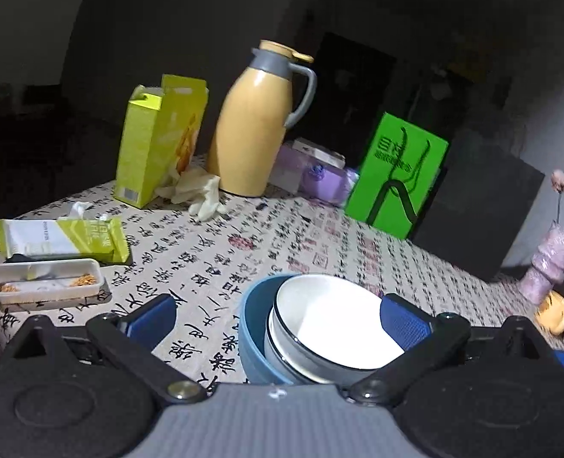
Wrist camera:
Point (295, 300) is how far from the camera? 0.280 metres.
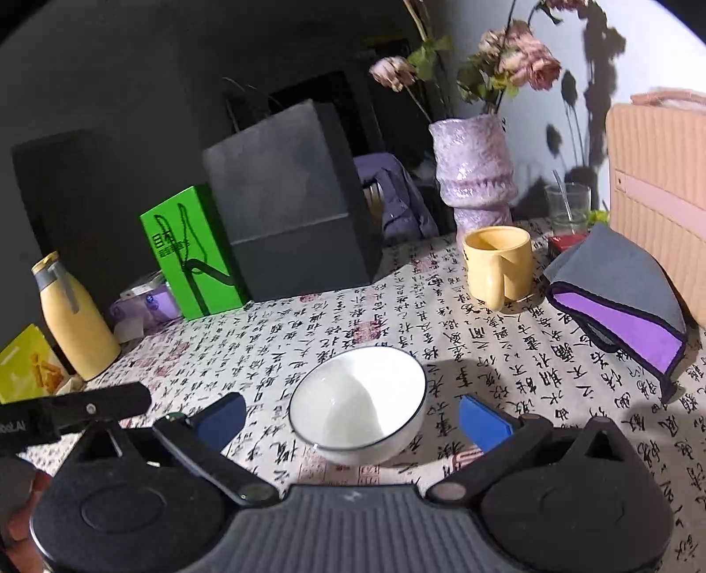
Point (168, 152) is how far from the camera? 2.360 metres.
